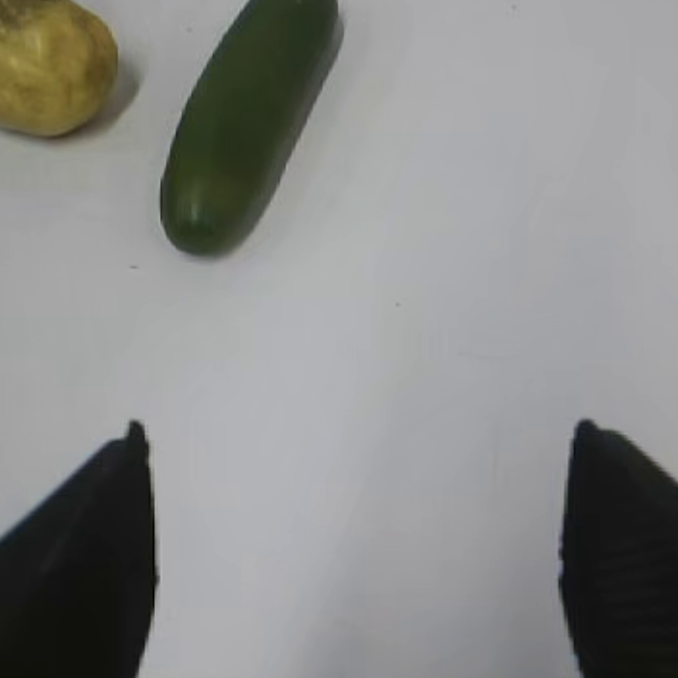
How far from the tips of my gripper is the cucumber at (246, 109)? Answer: roughly 32.0 centimeters
